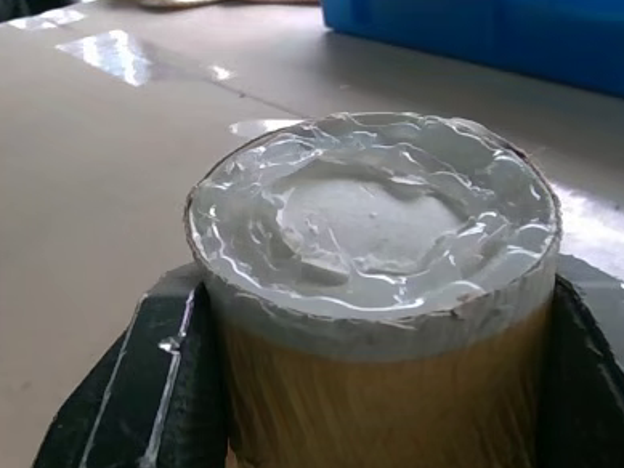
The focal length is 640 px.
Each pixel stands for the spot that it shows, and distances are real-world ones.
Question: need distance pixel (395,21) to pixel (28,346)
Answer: My estimate is 32.2 cm.

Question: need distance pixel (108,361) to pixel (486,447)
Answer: My estimate is 4.6 cm.

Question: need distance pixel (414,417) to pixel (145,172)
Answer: My estimate is 26.7 cm.

